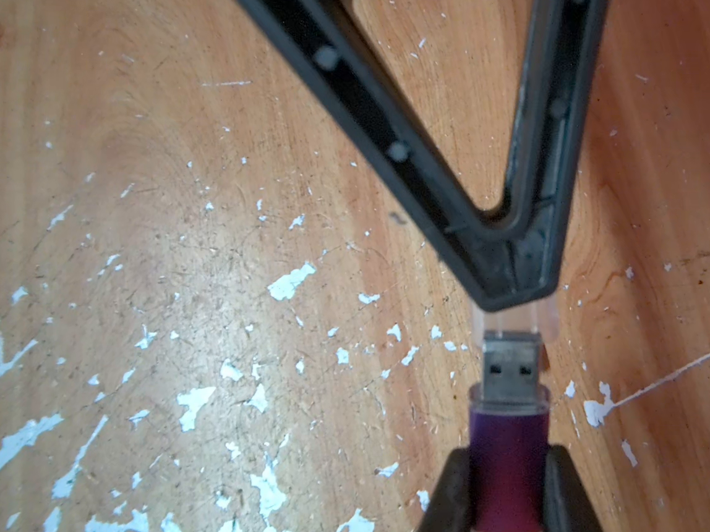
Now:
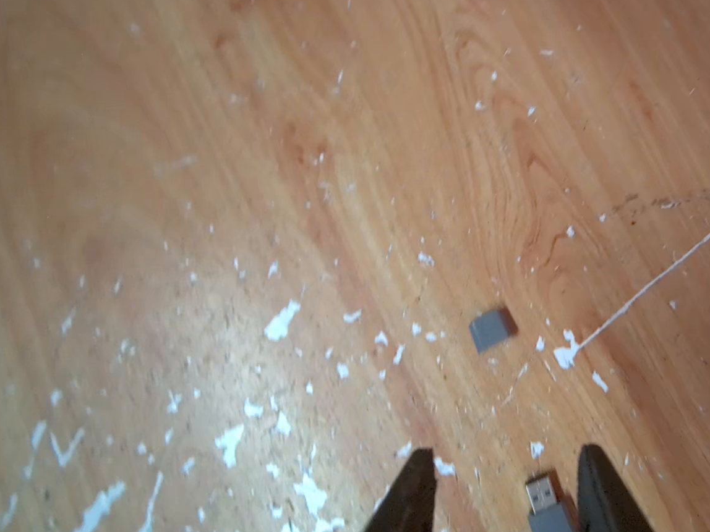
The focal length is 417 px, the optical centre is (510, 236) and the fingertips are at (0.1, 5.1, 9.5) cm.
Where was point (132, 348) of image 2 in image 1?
[119, 264]
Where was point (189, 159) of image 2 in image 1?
[242, 82]
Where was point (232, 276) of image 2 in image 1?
[251, 217]
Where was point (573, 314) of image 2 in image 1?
[613, 366]
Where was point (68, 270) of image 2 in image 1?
[79, 160]
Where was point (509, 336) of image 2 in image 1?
[537, 371]
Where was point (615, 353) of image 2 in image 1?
[653, 425]
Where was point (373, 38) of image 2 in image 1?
[466, 14]
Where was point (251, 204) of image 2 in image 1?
[293, 146]
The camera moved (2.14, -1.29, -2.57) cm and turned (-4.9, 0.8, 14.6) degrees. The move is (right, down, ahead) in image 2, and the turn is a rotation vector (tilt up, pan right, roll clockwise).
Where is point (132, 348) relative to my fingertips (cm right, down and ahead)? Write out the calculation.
In image 1: (119, 264)
Lens distortion: small, but non-square pixels can throw off triangulation
Estimated depth ≈ 20.3 cm
Right of the camera ≈ -18.5 cm
Down from the camera ≈ 5.1 cm
From the fingertips = (right, down, depth) - fingertips = (-18.5, 5.1, 20.3) - (0.1, 5.1, 9.5) = (-18.6, 0.0, 10.8) cm
Between the fingers? no
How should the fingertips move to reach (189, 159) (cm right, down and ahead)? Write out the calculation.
In image 1: (242, 82)
Lens distortion: small, but non-square pixels can throw off triangulation
Estimated depth ≈ 21.7 cm
Right of the camera ≈ -16.7 cm
Down from the camera ≈ -3.7 cm
From the fingertips = (right, down, depth) - fingertips = (-16.7, -3.7, 21.7) - (0.1, 5.1, 9.5) = (-16.8, -8.8, 12.2) cm
Between the fingers? no
